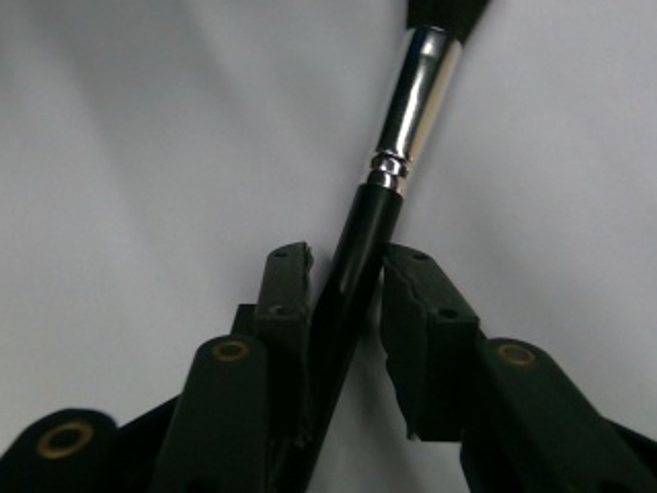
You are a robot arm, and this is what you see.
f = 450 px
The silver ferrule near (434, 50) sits 98 mm from the camera.
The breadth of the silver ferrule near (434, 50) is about 10 mm.
